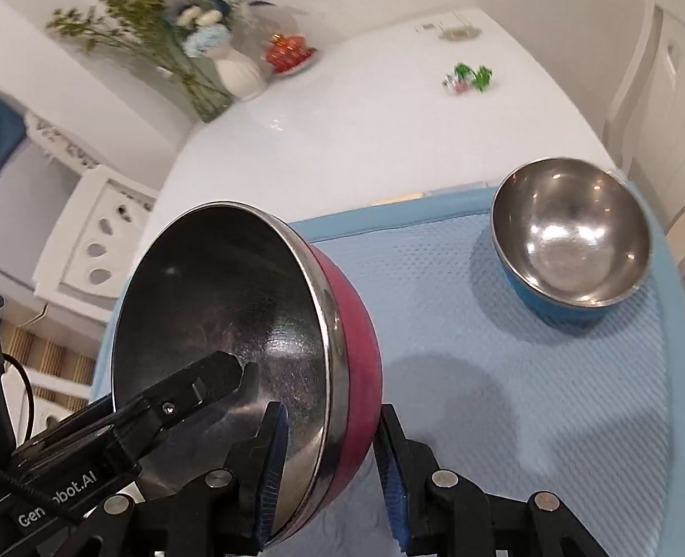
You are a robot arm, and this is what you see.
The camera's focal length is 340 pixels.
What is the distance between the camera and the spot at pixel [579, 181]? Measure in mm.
196 mm
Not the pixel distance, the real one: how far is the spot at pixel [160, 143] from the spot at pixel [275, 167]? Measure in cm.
44.7 cm
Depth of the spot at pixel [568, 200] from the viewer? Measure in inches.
8.1 in
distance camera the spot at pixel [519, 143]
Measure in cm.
31.5 cm
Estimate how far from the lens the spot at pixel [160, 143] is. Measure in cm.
71.0 cm
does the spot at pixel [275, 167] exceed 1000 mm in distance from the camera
No
